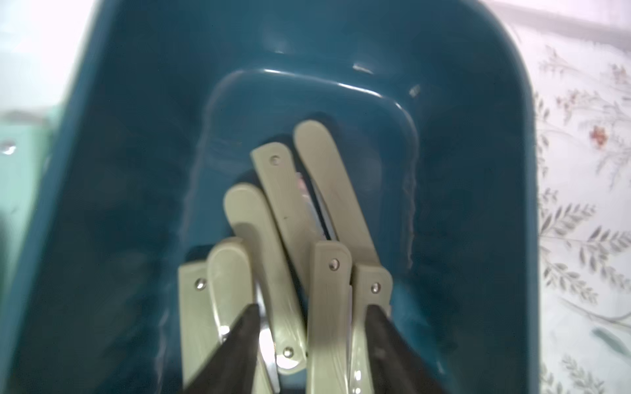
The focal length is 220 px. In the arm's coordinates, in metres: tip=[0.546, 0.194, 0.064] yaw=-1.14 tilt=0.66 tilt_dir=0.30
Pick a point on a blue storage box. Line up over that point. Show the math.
Blue storage box: pixel (136, 170)
Going straight down, the gripper lands at: (312, 313)
Error right in the image: about -0.073 m
Error up in the image: about 0.057 m
Image right, in the arm's axes = (cos(yaw), sin(yaw)) = (cos(-1.14), sin(-1.14)) = (0.418, -0.909)
Image up, in the arm's axes = (-sin(yaw), cos(yaw)) = (0.909, 0.418)
Move = error right * image right + error up * image up = -0.073 * (0.418, -0.909) + 0.057 * (0.909, 0.418) = (0.021, 0.090) m
Target = tip + move = (0.546, 0.194) + (0.021, 0.090) = (0.567, 0.284) m
Distance to move = sqrt(0.021^2 + 0.090^2) = 0.092 m
Already lined up (within 0.02 m)? 0.092 >= 0.02, so no
